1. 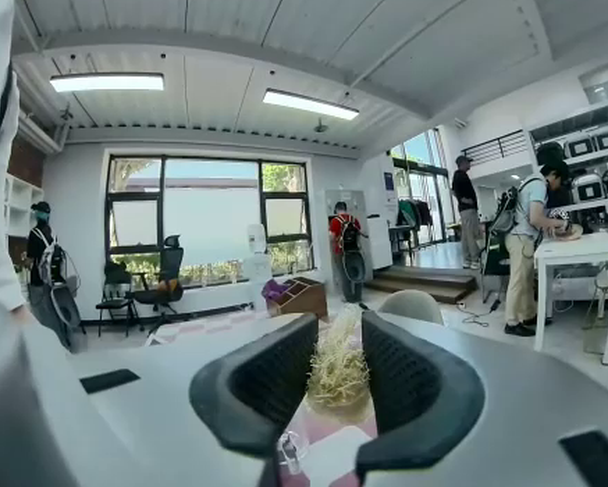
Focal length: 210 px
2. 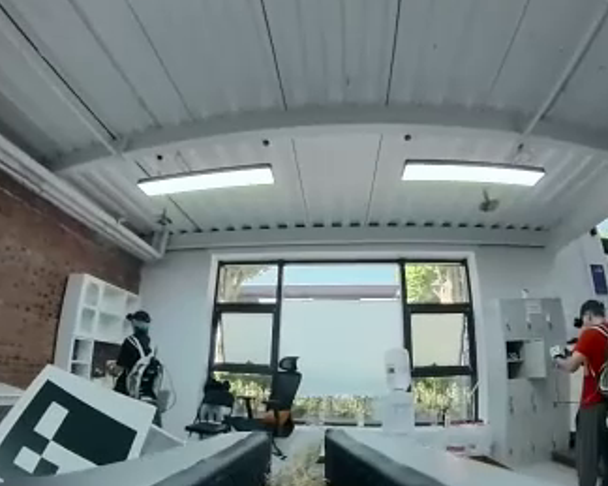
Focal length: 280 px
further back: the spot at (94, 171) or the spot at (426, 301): spot at (426, 301)
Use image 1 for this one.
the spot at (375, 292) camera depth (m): 3.36
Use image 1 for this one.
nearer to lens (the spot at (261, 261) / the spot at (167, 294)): spot at (167, 294)
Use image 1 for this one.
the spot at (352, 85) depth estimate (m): 1.88
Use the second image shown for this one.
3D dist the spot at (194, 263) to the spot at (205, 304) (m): 0.65
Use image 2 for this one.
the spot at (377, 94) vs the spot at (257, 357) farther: spot at (257, 357)
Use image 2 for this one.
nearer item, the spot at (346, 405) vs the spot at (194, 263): spot at (346, 405)
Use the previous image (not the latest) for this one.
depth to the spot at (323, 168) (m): 3.98
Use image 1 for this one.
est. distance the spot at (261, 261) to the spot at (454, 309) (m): 2.65
